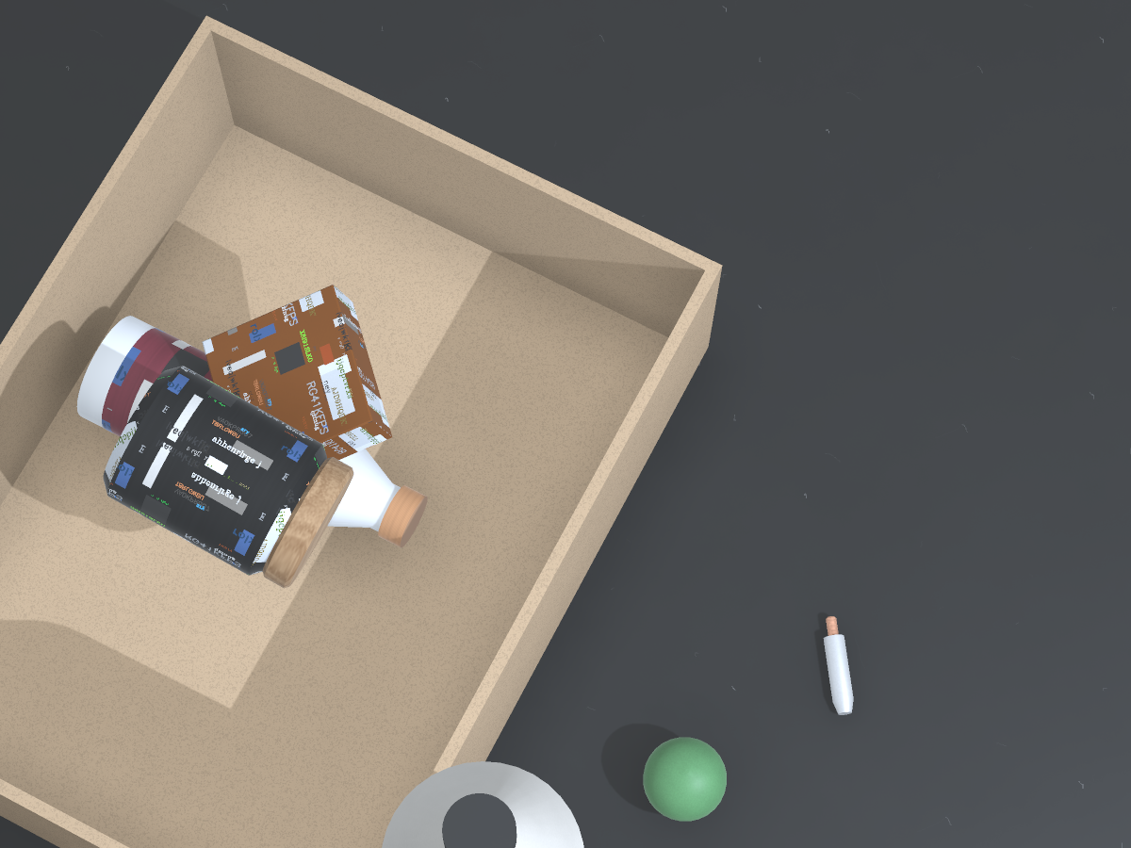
What depth does the camera see the surface at x=253, y=199 at?

approximately 153 centimetres

Camera-to-box seen at x=305, y=371 range?

approximately 140 centimetres

Calculate the distance from the jar seen at x=226, y=476 to the box seen at x=305, y=371.

approximately 10 centimetres

What depth would a depth sensor at the camera report for the jar seen at x=226, y=476?

approximately 132 centimetres

What depth would a depth sensor at the camera report for the surface at x=35, y=673?

approximately 145 centimetres

